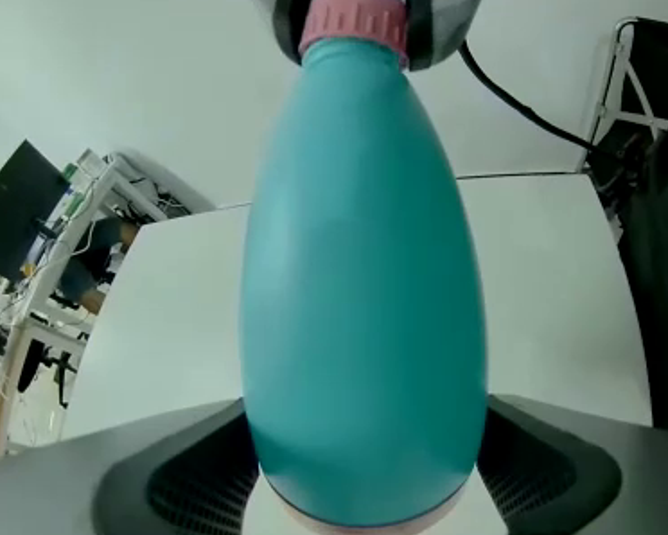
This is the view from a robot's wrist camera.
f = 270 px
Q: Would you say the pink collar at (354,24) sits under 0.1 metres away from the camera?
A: yes
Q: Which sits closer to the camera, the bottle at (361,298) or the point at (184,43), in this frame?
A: Looks like the bottle at (361,298).
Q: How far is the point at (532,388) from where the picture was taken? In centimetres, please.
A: Around 16.4 centimetres.
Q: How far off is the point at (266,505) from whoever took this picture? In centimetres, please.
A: 19.7 centimetres, roughly.
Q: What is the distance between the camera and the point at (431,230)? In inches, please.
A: Roughly 2.0 inches from the viewpoint.
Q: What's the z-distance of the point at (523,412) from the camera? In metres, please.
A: It's roughly 0.055 metres from the lens.
